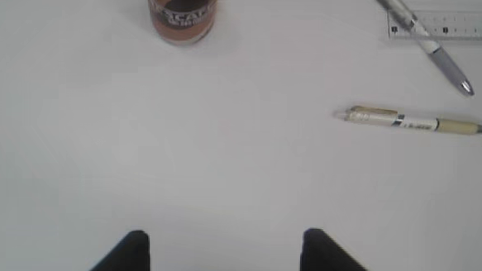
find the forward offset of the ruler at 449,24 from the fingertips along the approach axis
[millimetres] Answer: Estimated 308 millimetres.
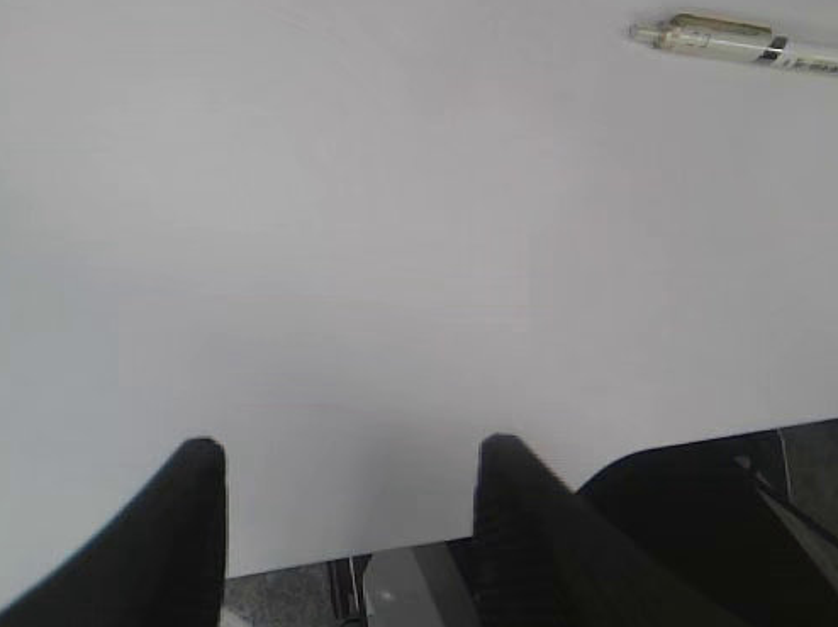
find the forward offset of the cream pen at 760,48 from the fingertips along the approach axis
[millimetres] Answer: Estimated 255 millimetres.
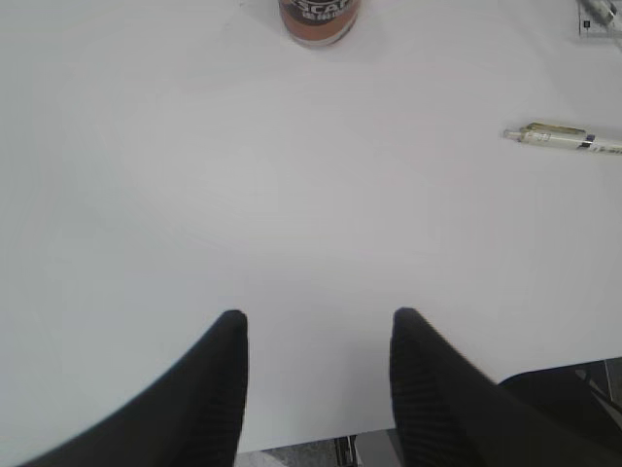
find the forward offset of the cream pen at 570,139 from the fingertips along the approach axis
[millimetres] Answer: Estimated 246 millimetres.
